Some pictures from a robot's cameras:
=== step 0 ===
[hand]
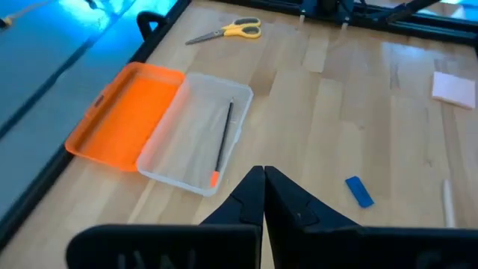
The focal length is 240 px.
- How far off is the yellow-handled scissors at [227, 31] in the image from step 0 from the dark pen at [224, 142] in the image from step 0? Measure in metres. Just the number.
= 0.313
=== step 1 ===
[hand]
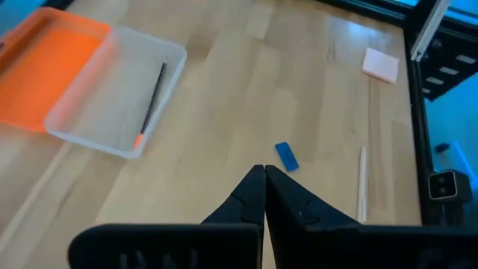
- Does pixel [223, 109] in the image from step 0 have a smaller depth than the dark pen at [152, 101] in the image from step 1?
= No
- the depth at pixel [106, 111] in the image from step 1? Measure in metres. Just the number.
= 0.380
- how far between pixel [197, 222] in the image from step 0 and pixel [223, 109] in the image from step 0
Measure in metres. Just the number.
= 0.211
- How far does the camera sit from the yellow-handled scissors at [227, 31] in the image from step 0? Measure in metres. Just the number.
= 0.590
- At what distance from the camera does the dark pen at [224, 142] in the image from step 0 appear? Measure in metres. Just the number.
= 0.425
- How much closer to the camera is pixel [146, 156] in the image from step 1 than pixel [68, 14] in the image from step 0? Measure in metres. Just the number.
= 1.776
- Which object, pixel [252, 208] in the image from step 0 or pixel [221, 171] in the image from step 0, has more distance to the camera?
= pixel [221, 171] in the image from step 0
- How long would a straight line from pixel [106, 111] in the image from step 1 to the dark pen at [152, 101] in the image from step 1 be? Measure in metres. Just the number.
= 0.072
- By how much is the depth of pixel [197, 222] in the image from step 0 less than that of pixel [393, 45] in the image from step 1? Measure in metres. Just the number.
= 0.210
